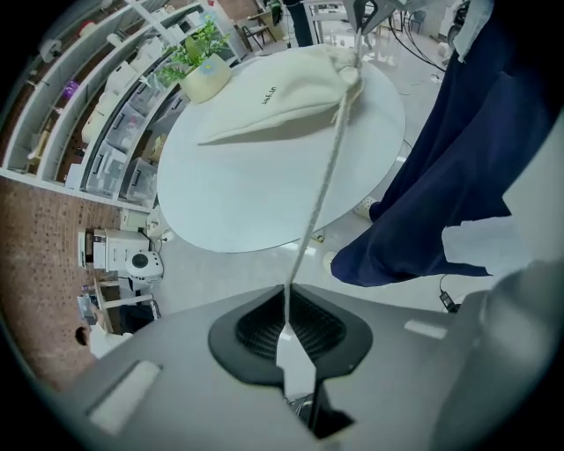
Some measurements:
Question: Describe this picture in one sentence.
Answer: A fisheye view from a gripper shows it holding the end of a cord that leads to a cream cloth bag on a round white table, with a person in dark trousers on the right and storage shelves on the left.

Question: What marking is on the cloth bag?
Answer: It has small dark lettering printed on it.

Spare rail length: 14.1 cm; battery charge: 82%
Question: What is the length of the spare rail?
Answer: 14.1 cm

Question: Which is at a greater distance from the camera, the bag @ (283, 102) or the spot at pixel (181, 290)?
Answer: The spot at pixel (181, 290)

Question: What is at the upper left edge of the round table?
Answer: A potted green plant

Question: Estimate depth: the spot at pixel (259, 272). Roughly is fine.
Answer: 83cm

